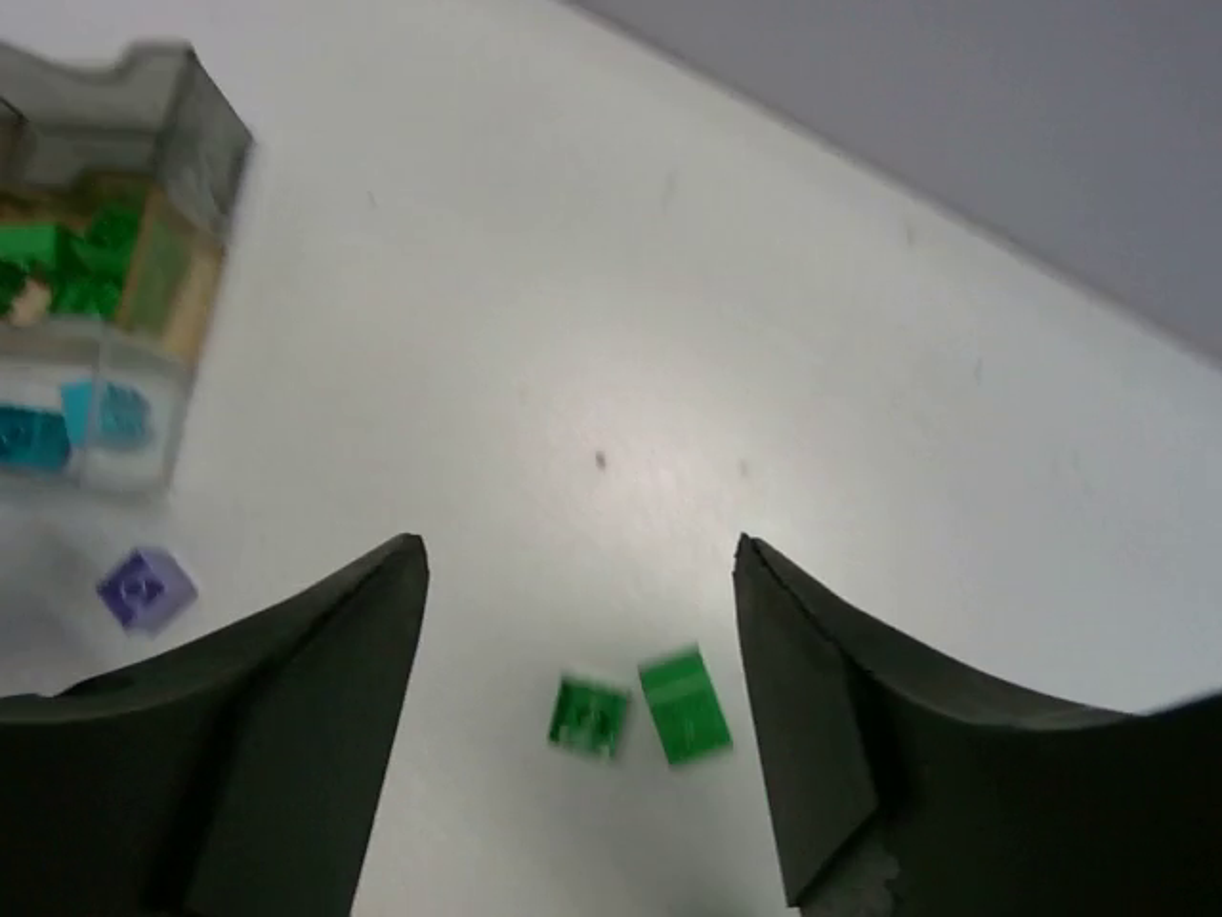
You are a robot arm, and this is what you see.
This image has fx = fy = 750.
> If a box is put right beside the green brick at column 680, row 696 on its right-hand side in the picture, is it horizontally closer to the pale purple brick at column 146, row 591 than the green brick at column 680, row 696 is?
no
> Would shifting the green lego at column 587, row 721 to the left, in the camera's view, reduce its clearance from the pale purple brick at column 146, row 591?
yes
